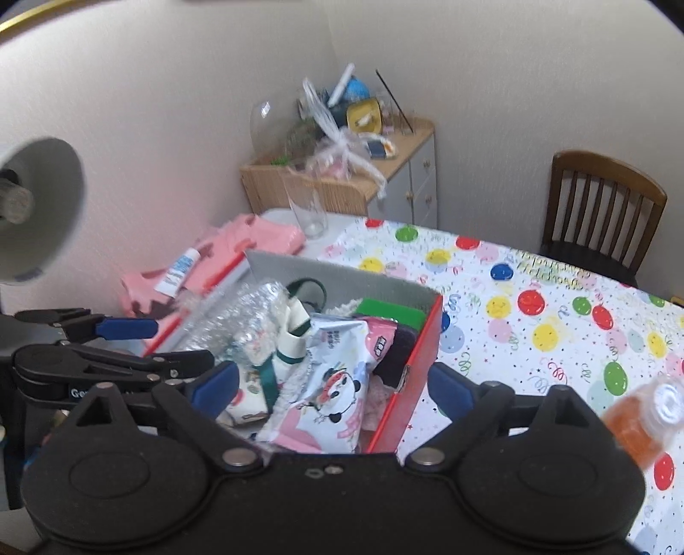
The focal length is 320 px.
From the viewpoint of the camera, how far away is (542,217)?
95.6cm

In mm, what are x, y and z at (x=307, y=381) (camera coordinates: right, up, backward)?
(-26, -81, -279)

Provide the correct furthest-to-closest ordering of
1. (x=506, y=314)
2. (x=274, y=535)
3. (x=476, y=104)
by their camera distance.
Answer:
(x=476, y=104) > (x=506, y=314) > (x=274, y=535)

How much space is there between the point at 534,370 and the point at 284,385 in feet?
0.947

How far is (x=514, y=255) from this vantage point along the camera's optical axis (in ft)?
1.532

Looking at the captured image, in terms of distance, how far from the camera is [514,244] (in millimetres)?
1095

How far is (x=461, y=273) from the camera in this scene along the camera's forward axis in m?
0.464

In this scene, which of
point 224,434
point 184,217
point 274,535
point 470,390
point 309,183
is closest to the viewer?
point 274,535

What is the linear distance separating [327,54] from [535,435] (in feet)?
3.893

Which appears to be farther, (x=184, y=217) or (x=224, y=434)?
(x=184, y=217)

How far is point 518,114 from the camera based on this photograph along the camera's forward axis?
77.2 cm

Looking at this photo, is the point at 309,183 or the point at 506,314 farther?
the point at 309,183

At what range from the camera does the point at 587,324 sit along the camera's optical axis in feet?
1.119

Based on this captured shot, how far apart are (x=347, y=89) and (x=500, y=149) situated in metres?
0.543

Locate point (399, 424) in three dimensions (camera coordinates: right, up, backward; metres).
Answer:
(0.058, -0.122, -0.269)

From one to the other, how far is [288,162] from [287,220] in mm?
158

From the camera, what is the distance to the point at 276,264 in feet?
1.357

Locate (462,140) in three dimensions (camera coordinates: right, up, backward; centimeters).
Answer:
(43.3, 51.5, -94.1)

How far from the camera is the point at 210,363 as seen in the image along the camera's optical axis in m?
0.192

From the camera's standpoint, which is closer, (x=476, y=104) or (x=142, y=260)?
(x=142, y=260)

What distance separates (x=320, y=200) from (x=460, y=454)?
0.564m

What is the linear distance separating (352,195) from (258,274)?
11.08 inches

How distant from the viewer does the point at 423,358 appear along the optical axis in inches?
11.31
